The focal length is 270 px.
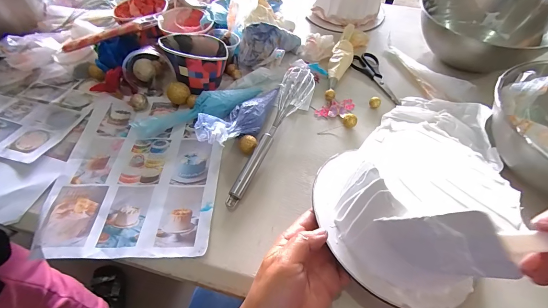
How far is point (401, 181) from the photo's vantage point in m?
0.23

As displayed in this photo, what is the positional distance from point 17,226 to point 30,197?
37 mm

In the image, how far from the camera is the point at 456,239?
0.585 feet

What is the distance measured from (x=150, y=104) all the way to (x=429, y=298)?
47.4 centimetres

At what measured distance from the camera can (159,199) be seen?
13.86 inches

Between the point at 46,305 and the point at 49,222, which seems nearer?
the point at 49,222

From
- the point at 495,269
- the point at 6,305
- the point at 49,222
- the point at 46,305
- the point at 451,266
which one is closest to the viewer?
the point at 495,269

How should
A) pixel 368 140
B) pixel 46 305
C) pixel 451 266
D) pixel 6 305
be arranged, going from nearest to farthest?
pixel 451 266 → pixel 368 140 → pixel 6 305 → pixel 46 305

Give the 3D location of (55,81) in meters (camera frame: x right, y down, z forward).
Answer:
(-0.402, -0.134, 0.499)

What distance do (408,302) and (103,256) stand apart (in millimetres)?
323

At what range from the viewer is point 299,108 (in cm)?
46.7

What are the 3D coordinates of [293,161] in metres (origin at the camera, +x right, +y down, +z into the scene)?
(0.029, 0.012, 0.401)

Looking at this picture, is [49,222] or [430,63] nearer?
[49,222]

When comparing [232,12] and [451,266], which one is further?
[232,12]

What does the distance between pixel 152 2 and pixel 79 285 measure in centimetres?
68.5

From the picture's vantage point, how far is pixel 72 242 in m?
0.31

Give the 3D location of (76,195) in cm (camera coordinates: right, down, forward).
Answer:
(-25.5, 5.4, 35.1)

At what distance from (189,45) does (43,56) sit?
10.38 inches

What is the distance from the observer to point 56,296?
0.59 m

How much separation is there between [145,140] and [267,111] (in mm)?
193

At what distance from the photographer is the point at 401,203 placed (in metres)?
0.22

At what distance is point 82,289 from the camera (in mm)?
680

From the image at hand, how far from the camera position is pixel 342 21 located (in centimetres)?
62.5
